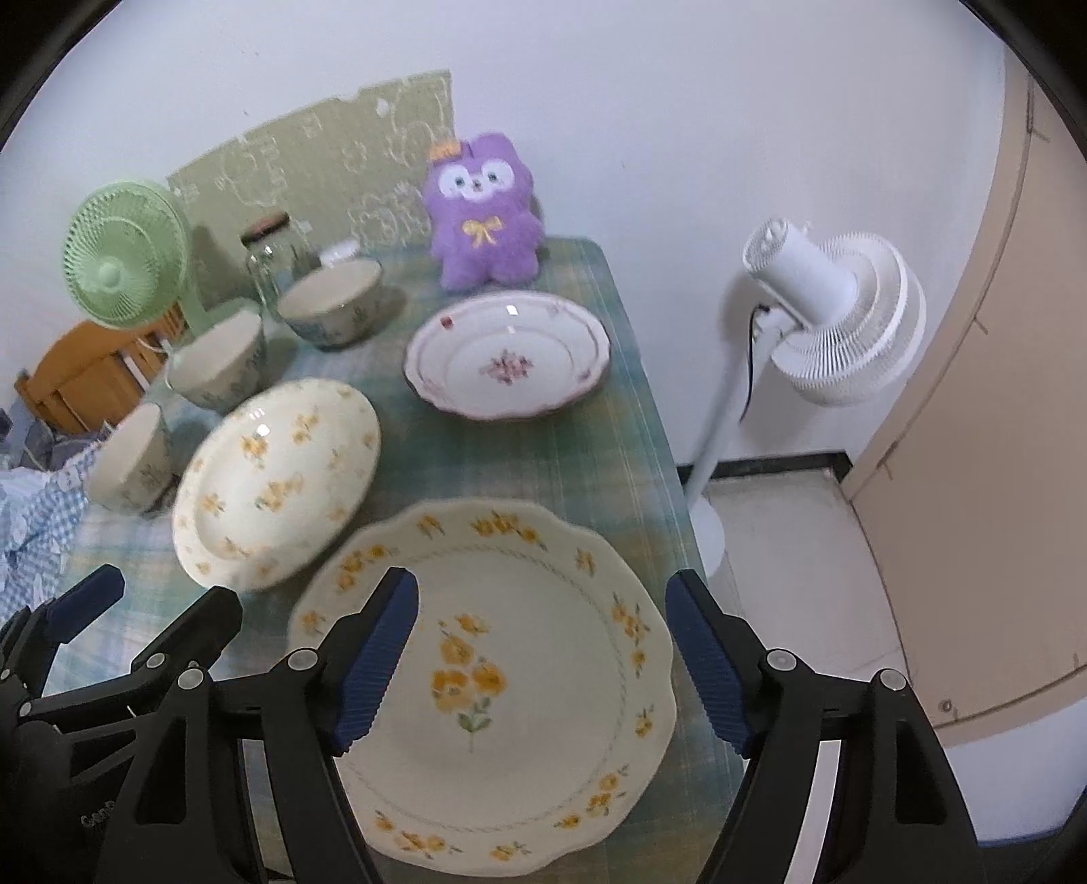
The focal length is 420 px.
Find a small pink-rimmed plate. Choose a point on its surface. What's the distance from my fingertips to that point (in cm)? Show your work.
Where the fingertips would meet: at (543, 582), depth ≈ 12.9 cm
Small pink-rimmed plate: at (500, 354), depth ≈ 38.2 cm
Ahead = object depth - fingertip depth = 38.2 - 12.9 = 25.3 cm
Right of the fingertips ≈ -3.9 cm
Down from the fingertips ≈ -14.1 cm
Straight-line distance = sqrt(ahead^2 + right^2 + down^2) = sqrt(25.3^2 + (-3.9)^2 + (-14.1)^2) = 29.2 cm
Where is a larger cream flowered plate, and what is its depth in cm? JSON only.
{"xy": [526, 719], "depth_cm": 19.7}
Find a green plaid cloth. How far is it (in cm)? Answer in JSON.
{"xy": [594, 462], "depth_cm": 30.8}
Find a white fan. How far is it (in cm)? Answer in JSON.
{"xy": [843, 330], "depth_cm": 43.6}
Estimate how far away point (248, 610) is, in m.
0.24
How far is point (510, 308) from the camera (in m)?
0.40
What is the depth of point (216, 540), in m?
0.26
